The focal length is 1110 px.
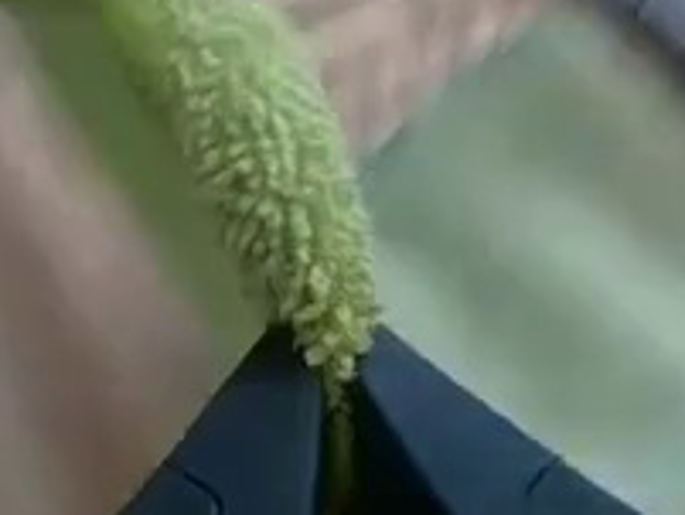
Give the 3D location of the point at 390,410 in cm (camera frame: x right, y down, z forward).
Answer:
(0.3, 1.1, 8.5)

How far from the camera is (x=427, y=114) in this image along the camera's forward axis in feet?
1.698

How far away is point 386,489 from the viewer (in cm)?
8.3

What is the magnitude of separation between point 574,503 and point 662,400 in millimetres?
342

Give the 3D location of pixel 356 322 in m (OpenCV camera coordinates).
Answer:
(0.001, 0.006, 0.105)

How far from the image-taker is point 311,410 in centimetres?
8.5

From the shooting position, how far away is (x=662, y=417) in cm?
39.5

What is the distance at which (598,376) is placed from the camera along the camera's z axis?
1.349 ft

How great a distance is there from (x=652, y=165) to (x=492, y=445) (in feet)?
1.360

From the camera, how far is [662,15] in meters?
0.611

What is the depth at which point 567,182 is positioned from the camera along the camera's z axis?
468 mm

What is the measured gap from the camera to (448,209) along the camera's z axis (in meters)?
0.478

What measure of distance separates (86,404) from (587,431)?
19.1 centimetres

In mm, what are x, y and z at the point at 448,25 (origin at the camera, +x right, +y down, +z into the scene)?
(55, -124, 593)

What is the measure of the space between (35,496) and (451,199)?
210mm

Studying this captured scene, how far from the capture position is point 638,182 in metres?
0.466
